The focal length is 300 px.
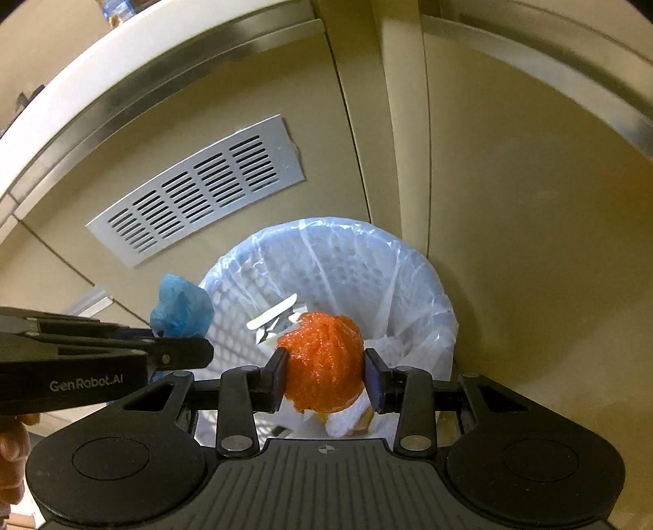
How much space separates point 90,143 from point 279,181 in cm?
19.0

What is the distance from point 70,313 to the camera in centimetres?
31.4

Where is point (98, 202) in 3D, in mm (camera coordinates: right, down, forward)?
(-220, -79, 229)

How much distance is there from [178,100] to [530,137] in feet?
0.804

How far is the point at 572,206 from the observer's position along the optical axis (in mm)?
104

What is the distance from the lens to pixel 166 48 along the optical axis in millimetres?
142

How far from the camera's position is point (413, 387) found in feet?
0.269

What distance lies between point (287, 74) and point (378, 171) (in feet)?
0.505

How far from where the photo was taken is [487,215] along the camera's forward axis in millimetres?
190

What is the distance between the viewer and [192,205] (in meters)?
0.278

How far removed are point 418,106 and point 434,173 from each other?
62mm

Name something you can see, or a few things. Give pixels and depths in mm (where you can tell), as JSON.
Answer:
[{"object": "orange mesh ball", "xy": [322, 359]}, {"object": "white bin", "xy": [408, 294], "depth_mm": 261}]

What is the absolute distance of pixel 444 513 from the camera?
3.7 cm

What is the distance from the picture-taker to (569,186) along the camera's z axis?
10.1 centimetres

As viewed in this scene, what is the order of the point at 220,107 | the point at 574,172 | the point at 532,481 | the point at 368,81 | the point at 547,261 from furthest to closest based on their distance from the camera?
the point at 368,81
the point at 220,107
the point at 547,261
the point at 574,172
the point at 532,481

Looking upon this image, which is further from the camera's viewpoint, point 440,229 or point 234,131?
point 440,229

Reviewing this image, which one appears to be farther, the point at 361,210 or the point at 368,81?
the point at 361,210

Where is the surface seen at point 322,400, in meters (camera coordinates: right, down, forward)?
(-0.001, 0.049, 0.119)
